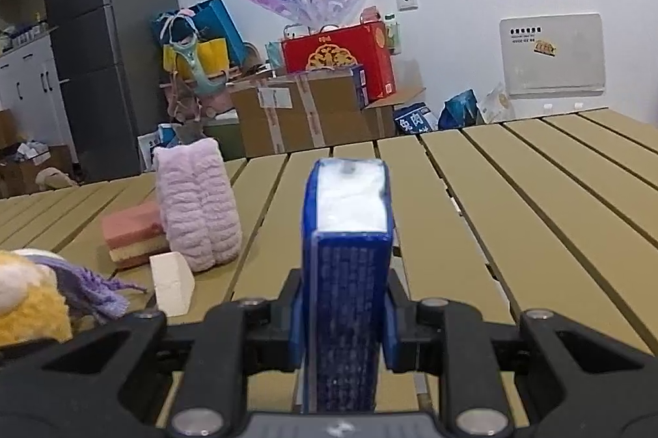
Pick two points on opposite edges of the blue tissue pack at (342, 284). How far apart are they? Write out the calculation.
True size ≈ 2.1 cm
Edges: (301, 282), (387, 288)
Apparent size = √((387 − 301)² + (288 − 282)²) = 86 px
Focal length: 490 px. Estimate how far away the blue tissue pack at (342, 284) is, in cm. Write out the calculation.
Depth = focal length × true size ÷ apparent size = 490 × 2.1 ÷ 86 = 12.0 cm
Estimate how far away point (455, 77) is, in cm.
205.0
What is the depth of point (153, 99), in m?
2.264
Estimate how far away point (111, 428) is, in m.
0.051
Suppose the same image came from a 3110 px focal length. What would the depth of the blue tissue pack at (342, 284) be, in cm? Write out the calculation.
Depth = focal length × true size ÷ apparent size = 3110 × 2.1 ÷ 86 = 75.9 cm
